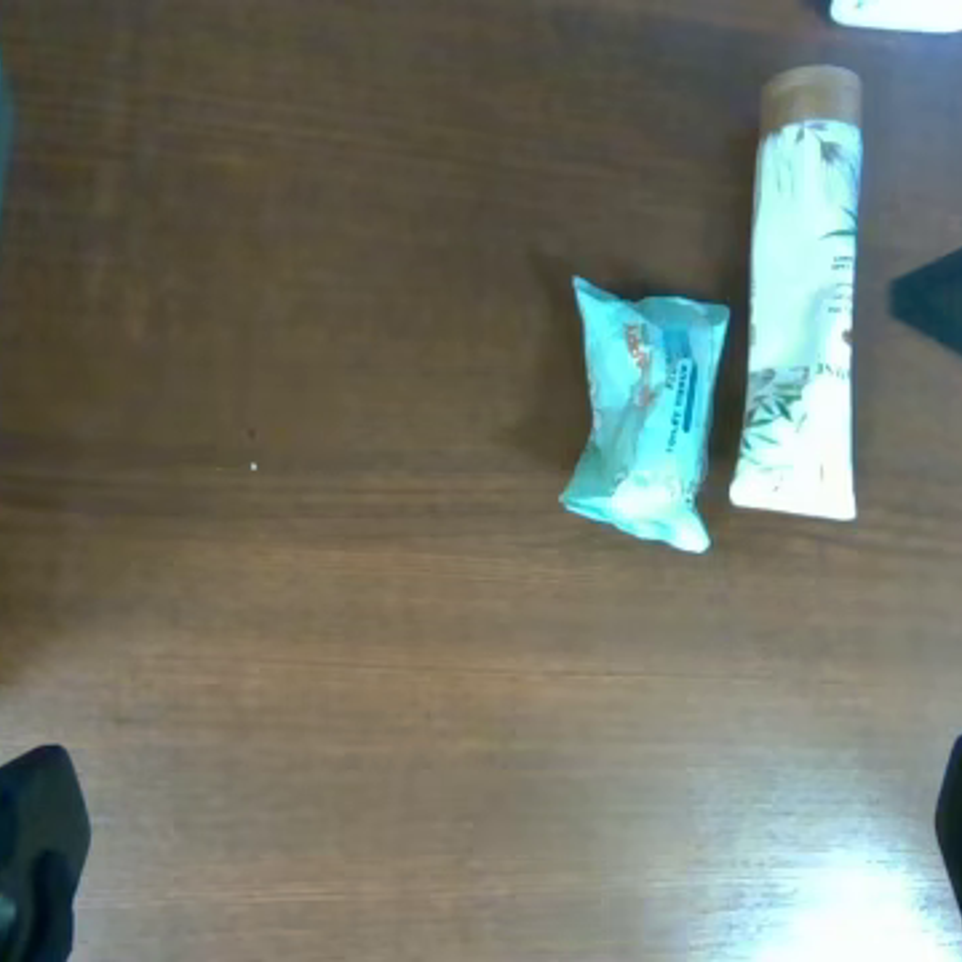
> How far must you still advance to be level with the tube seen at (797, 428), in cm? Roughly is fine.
30 centimetres
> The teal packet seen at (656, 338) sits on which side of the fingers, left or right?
Right
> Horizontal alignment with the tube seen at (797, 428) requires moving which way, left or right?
Right
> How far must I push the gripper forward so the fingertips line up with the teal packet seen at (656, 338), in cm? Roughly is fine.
32 centimetres
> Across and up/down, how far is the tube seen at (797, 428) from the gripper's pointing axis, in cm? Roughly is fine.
Right by 13 centimetres / down by 8 centimetres
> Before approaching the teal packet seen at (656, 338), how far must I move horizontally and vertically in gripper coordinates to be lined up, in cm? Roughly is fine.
Right by 6 centimetres / down by 4 centimetres
